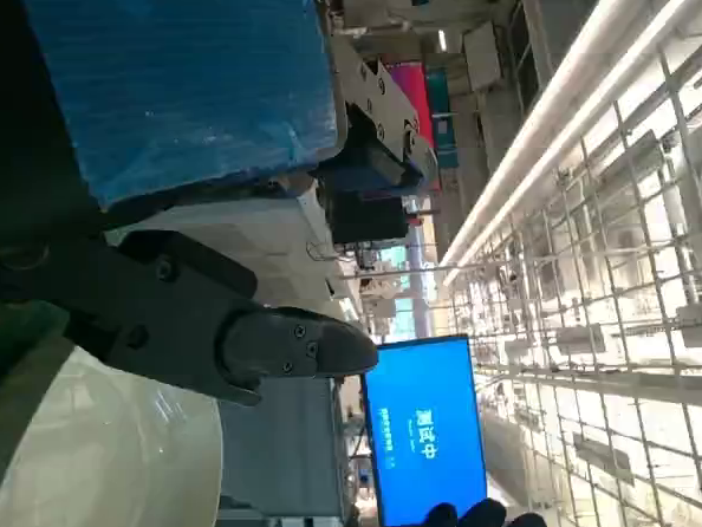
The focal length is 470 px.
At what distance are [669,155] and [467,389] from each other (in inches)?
113.54

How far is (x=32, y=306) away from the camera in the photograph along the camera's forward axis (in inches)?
10.66

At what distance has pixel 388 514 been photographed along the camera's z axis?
3.877 feet

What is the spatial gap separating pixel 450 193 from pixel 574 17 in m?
2.396

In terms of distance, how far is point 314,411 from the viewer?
3.579 ft

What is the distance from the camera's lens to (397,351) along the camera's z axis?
1281 mm

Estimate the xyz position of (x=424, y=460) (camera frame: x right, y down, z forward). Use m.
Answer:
(0.195, 0.519, 1.216)

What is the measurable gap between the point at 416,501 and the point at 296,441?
0.373 metres

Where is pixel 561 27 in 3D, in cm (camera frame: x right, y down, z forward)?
(180.1, -201.2, 391.7)

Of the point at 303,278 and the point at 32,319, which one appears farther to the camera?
the point at 303,278

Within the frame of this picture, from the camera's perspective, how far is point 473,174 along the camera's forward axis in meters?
5.664

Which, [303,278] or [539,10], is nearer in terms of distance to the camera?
[303,278]

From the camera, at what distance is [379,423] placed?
1236 millimetres

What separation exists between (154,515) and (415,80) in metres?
1.869

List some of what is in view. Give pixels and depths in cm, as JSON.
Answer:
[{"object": "plate", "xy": [93, 462], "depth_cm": 31.3}]

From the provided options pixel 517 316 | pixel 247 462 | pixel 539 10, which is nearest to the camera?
pixel 247 462

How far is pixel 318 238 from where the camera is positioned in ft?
6.584

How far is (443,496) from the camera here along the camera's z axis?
119.4 cm
